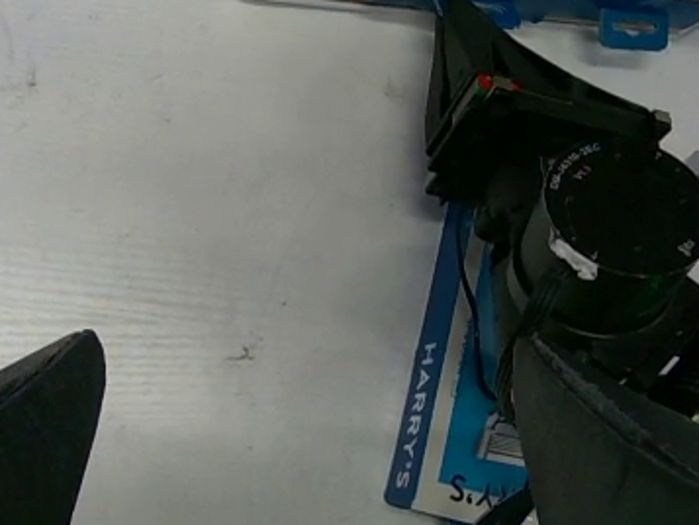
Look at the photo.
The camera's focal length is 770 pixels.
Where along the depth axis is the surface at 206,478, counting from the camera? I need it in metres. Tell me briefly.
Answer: 0.366 metres, roughly.
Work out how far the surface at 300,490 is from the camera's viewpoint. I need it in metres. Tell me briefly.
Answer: Its depth is about 0.380 metres.
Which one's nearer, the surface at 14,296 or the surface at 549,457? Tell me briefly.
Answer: That's the surface at 549,457.
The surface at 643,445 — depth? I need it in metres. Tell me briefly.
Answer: I'd say 0.091 metres.
